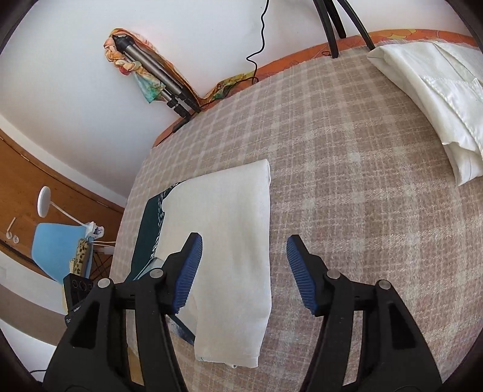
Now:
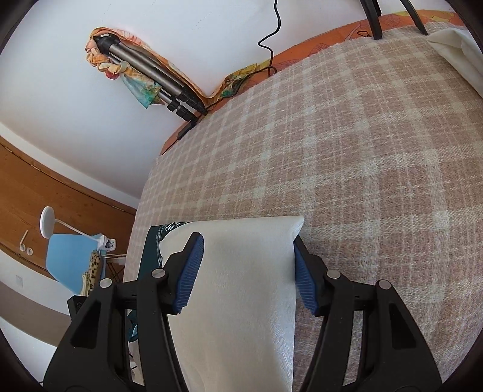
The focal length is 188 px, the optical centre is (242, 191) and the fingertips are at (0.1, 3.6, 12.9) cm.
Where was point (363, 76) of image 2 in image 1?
[315, 85]
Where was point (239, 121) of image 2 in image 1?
[228, 116]
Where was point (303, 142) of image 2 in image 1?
[271, 126]
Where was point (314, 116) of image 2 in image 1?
[280, 110]
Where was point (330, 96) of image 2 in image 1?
[292, 98]
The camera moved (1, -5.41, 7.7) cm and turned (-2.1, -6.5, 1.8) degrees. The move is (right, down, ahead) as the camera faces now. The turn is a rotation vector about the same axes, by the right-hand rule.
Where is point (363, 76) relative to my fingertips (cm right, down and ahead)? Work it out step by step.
In image 1: (315, 85)
Lens distortion: too large to triangulate
Estimated depth ≈ 11.9 cm
Right of the camera ≈ 10.9 cm
Down from the camera ≈ -10.4 cm
From the fingertips = (right, down, depth) − fingertips = (10.9, -10.4, 11.9) − (0.1, 3.6, 12.9) = (10.8, -14.0, -1.0) cm
Is that point where the fingertips would close? no
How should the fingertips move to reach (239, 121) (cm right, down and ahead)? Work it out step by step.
In image 1: (228, 116)
Lens distortion: too large to triangulate
Estimated depth ≈ 23.6 cm
Right of the camera ≈ -0.4 cm
Down from the camera ≈ -9.2 cm
From the fingertips = (right, down, depth) − fingertips = (-0.4, -9.2, 23.6) − (0.1, 3.6, 12.9) = (-0.5, -12.8, 10.7) cm
Is that point where the fingertips would close? no
